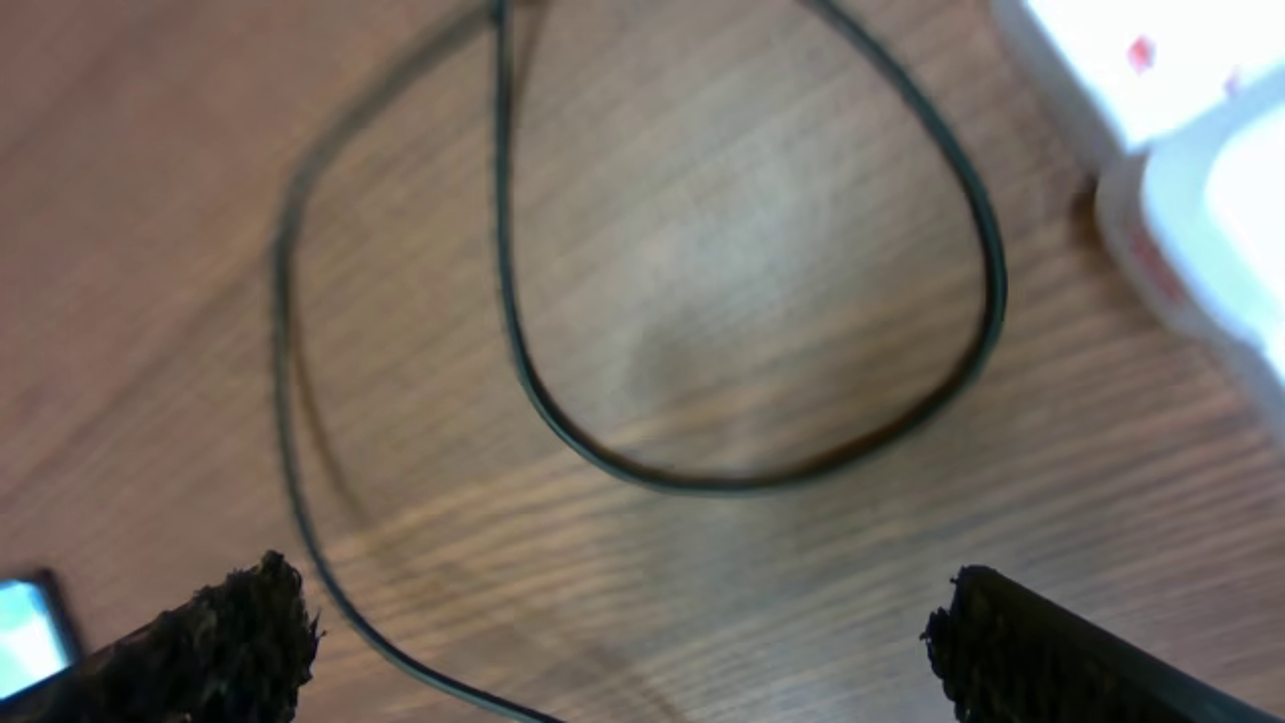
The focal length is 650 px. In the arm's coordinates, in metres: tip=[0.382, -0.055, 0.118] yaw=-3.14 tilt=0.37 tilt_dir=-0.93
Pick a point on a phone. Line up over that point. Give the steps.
Phone: pixel (37, 635)
Spot straight below the gripper: (723, 418)
Gap right in the picture ≈ -0.307 m
Gap up in the picture ≈ -0.119 m
Picture right, in the arm's axes = (cos(yaw), sin(yaw)) = (cos(-3.14), sin(-3.14)) = (-1.000, -0.002)
Picture up, in the arm's axes = (-sin(yaw), cos(yaw)) = (0.002, -1.000)
Move = gap right × picture right + gap up × picture up = -0.307 × (-1.000, -0.002) + (-0.119) × (0.002, -1.000) = (0.307, 0.120) m
Target = tip + move = (0.382, -0.055) + (0.307, 0.120) = (0.689, 0.065) m
Length of the move = √(0.307² + 0.120²) = 0.330 m
Lined up before the move (within 0.02 m)? 0.330 ≥ 0.02, so no
